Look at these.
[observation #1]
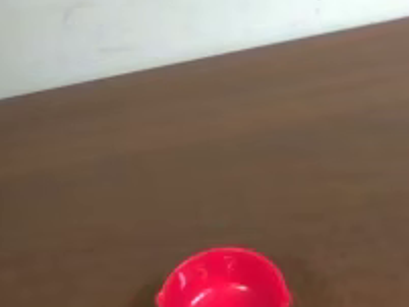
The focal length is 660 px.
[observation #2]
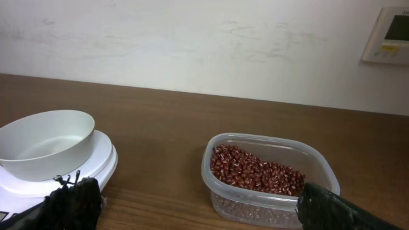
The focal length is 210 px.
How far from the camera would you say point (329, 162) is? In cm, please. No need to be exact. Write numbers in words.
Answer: thirty-eight centimetres
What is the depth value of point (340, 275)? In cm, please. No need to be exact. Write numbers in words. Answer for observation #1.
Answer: thirty-four centimetres
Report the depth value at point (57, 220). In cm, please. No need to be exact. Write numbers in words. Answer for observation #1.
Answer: forty-two centimetres
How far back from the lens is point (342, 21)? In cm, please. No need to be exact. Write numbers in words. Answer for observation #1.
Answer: sixty-three centimetres
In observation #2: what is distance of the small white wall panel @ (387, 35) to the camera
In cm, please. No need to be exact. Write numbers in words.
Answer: forty-nine centimetres
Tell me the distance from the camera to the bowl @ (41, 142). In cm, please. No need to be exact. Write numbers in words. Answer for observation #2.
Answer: thirty-two centimetres
